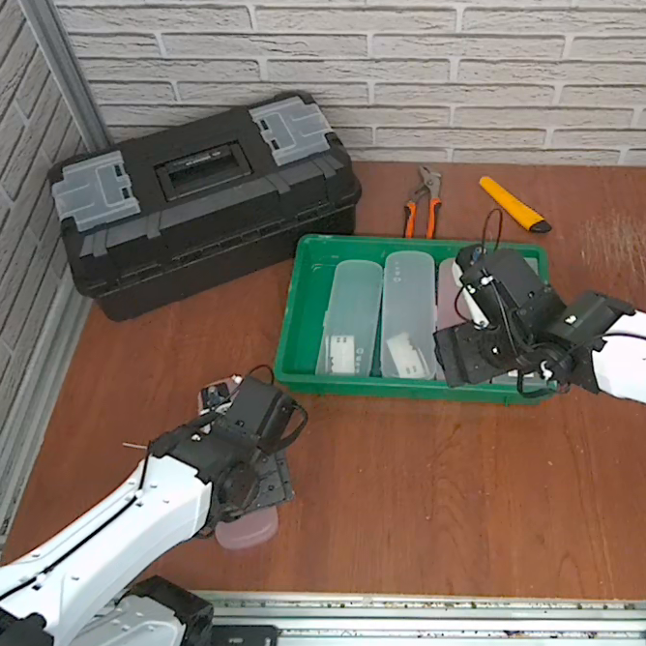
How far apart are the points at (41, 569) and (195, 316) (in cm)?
59.6
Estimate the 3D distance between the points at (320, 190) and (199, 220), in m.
0.171
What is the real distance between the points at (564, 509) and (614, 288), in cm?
35.5
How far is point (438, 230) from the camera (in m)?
1.142
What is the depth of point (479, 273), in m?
0.675
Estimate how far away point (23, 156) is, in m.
0.998
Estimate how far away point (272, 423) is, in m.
0.710
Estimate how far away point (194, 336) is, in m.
1.028
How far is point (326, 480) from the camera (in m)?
0.893
